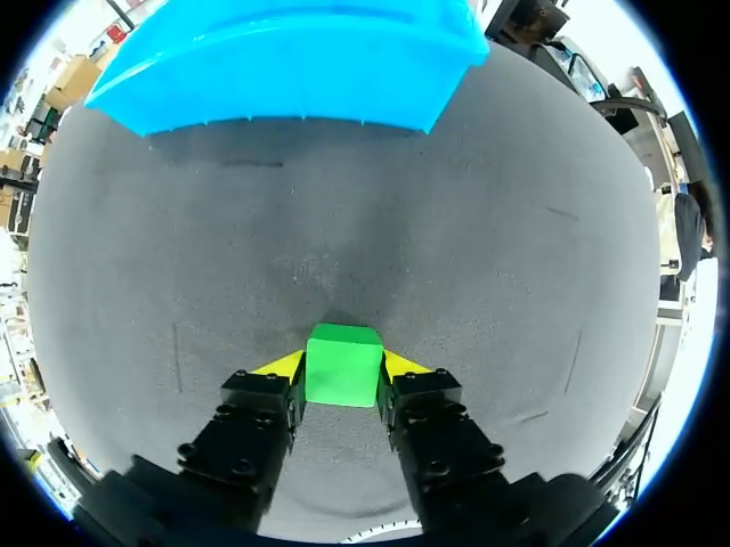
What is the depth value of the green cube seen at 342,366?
Around 0.093m

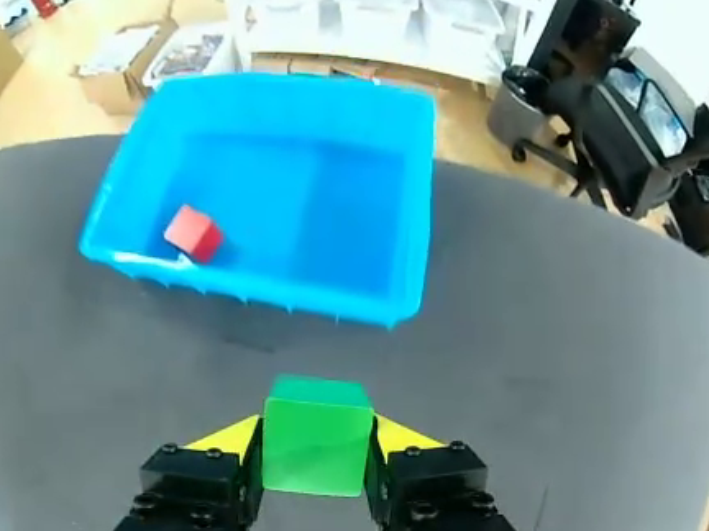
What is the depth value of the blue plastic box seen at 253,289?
Around 0.177m

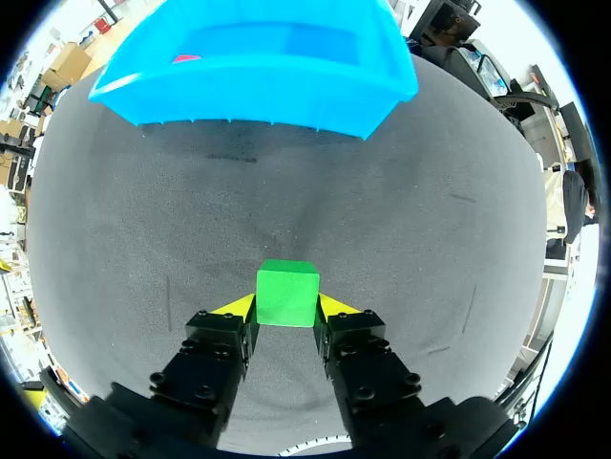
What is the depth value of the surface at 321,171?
Around 0.137m

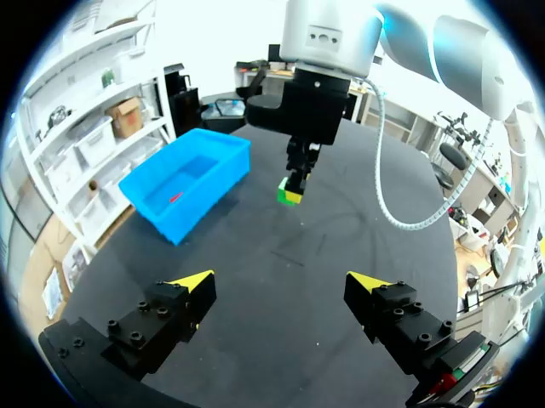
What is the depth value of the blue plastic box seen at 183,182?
Around 0.340m

